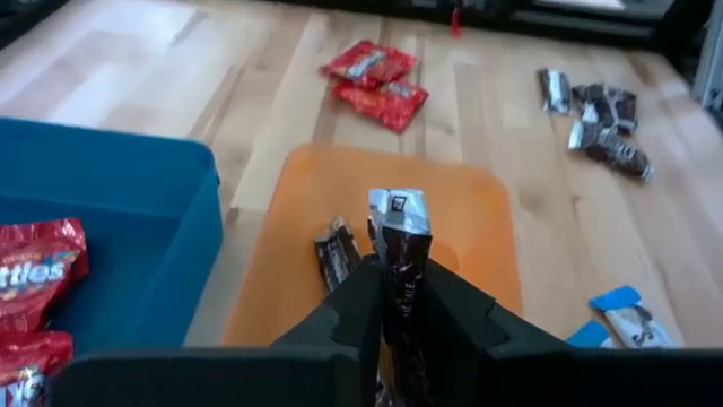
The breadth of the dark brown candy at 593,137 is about 3 cm.
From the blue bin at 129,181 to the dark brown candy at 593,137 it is 37 cm.
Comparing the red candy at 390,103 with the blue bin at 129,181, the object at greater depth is the red candy.
